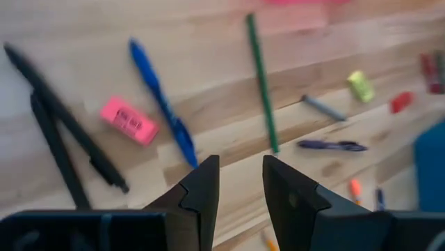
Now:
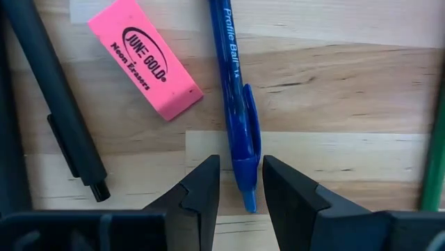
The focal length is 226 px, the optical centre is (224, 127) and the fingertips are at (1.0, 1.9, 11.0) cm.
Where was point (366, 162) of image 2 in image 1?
[242, 134]
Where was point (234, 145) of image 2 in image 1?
[181, 146]
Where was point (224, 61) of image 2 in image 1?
[166, 112]
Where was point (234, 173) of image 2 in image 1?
[185, 159]
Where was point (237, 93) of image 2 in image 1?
[176, 124]
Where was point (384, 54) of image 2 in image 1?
[231, 86]
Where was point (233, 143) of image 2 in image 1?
[181, 145]
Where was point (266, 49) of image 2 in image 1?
[182, 100]
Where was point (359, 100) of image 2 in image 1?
[229, 108]
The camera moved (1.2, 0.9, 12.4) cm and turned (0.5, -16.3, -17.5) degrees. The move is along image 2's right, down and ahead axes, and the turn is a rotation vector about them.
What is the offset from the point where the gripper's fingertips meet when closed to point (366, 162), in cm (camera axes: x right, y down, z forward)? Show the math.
Same point in image 1: (242, 134)
Lens distortion: small
With the camera's turn undone = (242, 134) rotated by (-0.5, 16.3, 17.5) degrees = (305, 152)
Disparity in x = 305 - 366 = -61 px
Pixels from centre = 305 - 224 = 81 px
Depth = (focal length · move right - pixels from centre · move ahead) / disparity = (226 · 1.2 - 81 · 12.4) / (-61) = (271.2 - 1004.4) / (-61) = -733.2 / (-61) = 12.0 cm
Right of the camera = (x - centre x) · depth / focal length = (366 - 224) · 12.0 / 226 = 7.5 cm
Down from the camera = (y - centre y) · depth / focal length = (162 - 127) · 12.0 / 226 = 1.9 cm
From the fingertips = (right, down, depth) - fingertips = (7.5, 1.9, 12.0) - (1.0, 1.9, 11.0) = (6.5, 0.0, 1.0) cm
Between the fingers? no
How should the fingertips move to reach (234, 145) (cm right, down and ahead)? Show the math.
Same point in image 1: (181, 146)
Lens distortion: small
With the camera's turn undone = (181, 146) rotated by (-0.5, 16.3, 17.5) degrees = (241, 144)
Disparity in x = 241 - 234 = 7 px, too small to triangulate
Estimated depth ≈ 9.9 cm
Right of the camera = (x - centre x) · depth / focal length = (234 - 224) · 9.9 / 226 = 0.4 cm
Down from the camera = (y - centre y) · depth / focal length = (145 - 127) · 9.9 / 226 = 0.8 cm
From the fingertips = (right, down, depth) - fingertips = (0.4, 0.8, 9.9) - (1.0, 1.9, 11.0) = (-0.6, -1.1, -1.1) cm
Between the fingers? maybe
